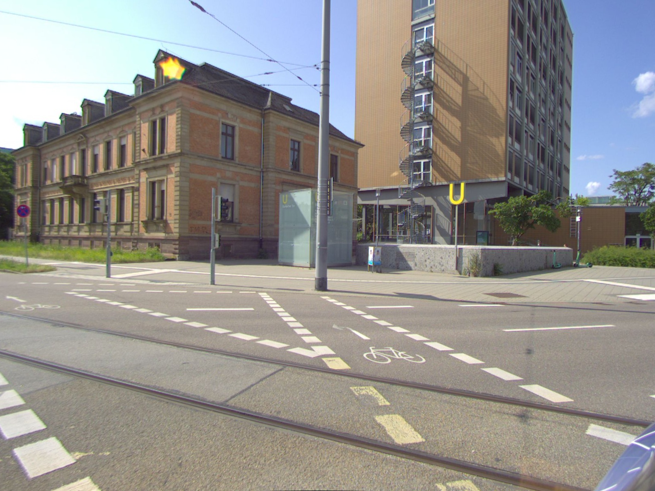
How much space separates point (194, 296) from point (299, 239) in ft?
38.8

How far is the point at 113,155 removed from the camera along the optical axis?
3294cm

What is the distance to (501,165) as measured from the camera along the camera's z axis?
40083 millimetres

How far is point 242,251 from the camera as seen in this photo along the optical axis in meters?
29.3

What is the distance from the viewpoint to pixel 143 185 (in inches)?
1113

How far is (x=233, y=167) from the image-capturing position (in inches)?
1125

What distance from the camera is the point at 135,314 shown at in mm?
7879

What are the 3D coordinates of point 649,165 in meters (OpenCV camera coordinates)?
(60.29, -14.40, 77.57)

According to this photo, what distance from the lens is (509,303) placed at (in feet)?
39.4

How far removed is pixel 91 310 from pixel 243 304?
3.28m

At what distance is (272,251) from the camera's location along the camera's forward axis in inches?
1205

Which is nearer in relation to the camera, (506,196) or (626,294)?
(626,294)

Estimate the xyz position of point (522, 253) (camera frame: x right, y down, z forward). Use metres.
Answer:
(10.78, 0.45, 22.72)

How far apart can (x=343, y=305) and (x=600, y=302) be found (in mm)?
8520

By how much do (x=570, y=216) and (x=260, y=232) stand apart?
30.6 m

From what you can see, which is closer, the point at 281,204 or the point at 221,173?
the point at 281,204

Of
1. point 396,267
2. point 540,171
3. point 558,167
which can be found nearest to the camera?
point 396,267

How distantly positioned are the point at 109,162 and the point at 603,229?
45143 mm

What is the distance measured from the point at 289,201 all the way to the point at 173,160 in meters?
8.54

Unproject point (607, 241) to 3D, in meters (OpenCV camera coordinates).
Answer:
(26.35, -0.35, 38.87)

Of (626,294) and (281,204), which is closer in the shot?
(626,294)

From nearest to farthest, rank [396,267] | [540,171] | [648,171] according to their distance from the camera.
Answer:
1. [396,267]
2. [540,171]
3. [648,171]

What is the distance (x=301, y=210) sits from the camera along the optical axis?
74.0 ft
